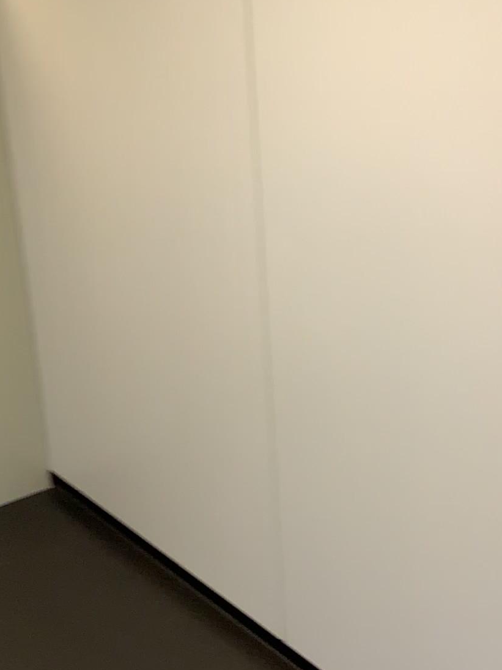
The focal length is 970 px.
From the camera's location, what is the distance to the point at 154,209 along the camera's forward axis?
256 cm

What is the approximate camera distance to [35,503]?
350 cm

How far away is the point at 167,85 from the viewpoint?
7.74 feet

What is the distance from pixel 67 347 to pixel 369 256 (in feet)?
5.17

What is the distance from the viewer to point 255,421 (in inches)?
94.4

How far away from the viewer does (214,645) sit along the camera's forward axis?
264 cm

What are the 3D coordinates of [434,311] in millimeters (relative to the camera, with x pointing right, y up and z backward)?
(342, 45, -1807)

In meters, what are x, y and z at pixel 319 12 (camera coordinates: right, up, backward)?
(0.13, 0.62, -1.86)

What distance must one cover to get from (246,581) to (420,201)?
1.29 meters

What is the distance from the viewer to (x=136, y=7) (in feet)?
7.86

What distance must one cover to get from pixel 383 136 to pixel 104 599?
1.70 m

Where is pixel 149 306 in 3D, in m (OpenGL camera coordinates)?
(-0.28, 0.08, -2.70)

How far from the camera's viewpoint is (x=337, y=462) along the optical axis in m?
2.16

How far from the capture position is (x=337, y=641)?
2339mm

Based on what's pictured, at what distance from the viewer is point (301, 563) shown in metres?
2.39
